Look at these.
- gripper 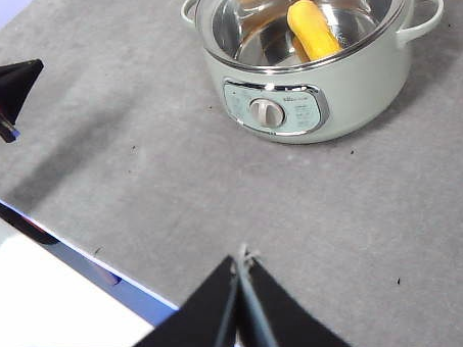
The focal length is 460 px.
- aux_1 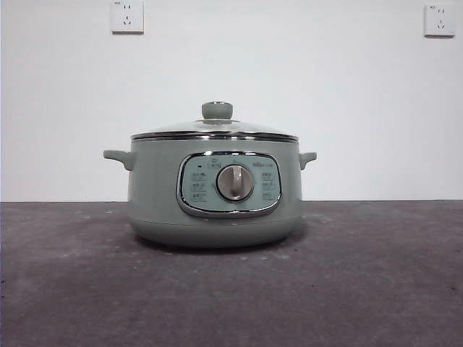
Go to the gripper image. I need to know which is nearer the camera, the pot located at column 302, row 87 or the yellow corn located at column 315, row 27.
the pot
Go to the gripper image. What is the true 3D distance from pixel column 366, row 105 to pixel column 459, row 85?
13.6 centimeters
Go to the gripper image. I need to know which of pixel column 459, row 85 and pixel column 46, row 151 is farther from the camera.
pixel column 46, row 151
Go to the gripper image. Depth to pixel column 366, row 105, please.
49.9 centimeters
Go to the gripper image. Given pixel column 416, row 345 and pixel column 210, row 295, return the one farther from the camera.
pixel column 416, row 345
